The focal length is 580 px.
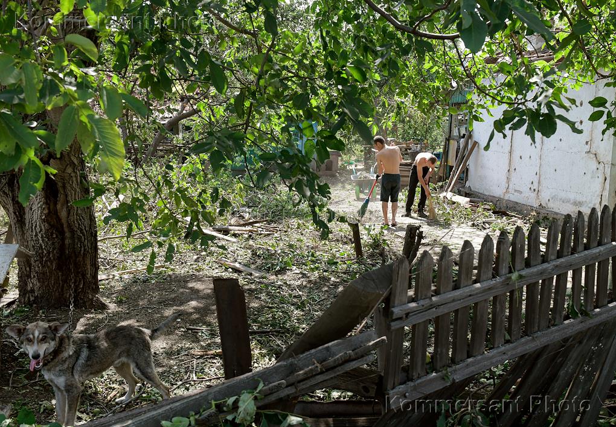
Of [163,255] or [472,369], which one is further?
[163,255]

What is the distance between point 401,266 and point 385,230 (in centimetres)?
912

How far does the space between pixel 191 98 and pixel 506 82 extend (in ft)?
10.4

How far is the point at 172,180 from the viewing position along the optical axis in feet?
30.2

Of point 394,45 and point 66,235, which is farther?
point 66,235

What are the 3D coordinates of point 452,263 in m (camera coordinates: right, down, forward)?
(0.84, 0.29, 3.38)

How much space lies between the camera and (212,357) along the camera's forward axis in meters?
5.59

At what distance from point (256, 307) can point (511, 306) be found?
3.81m

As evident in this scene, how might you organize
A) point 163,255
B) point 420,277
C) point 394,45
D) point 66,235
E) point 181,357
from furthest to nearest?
point 163,255 → point 66,235 → point 181,357 → point 394,45 → point 420,277

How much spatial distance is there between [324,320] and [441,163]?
17397 millimetres

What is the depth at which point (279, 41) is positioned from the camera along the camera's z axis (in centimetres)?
552

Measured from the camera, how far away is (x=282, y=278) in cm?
856

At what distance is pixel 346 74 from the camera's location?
434 centimetres

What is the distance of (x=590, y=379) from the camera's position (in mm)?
4305

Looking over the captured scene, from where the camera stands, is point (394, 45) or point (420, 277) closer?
point (420, 277)

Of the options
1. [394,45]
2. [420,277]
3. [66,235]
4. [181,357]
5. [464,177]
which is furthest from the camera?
[464,177]

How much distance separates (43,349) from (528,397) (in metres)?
3.50

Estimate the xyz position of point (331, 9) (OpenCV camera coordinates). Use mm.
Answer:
(223, -1965, 5530)

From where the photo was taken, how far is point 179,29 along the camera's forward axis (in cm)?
369

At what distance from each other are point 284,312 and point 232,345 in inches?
142

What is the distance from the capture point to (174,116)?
7.52 m

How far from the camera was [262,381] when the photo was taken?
2709mm

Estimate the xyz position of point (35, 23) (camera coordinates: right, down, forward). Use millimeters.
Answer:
(-2342, -1631, 4924)
